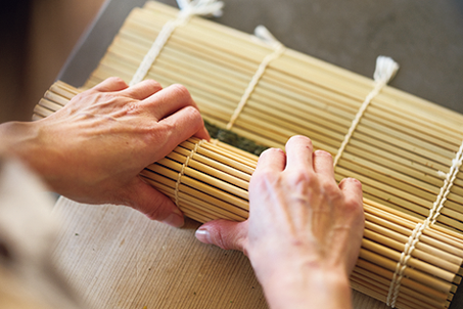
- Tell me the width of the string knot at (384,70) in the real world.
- 0.6 inches
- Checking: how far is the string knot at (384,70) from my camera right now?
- 14.7 inches
